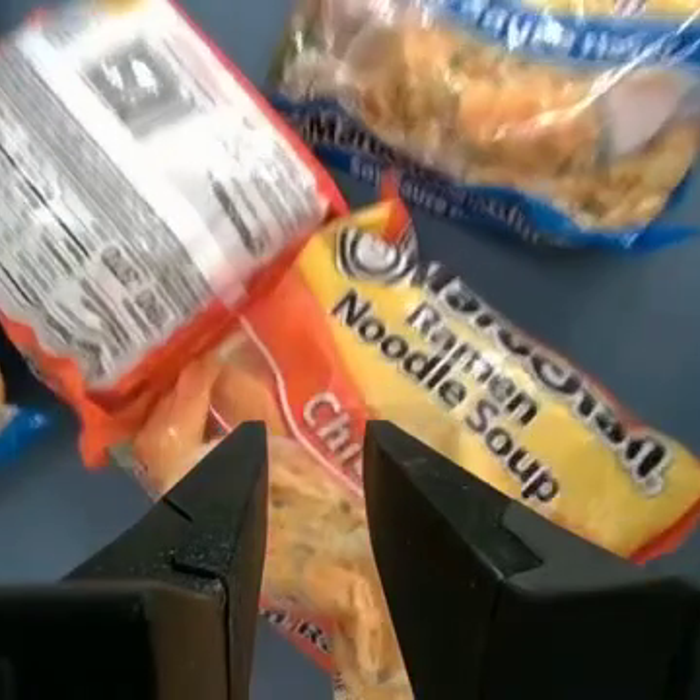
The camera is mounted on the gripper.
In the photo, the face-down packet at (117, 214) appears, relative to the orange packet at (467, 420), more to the left.
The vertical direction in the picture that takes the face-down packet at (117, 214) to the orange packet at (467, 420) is down.
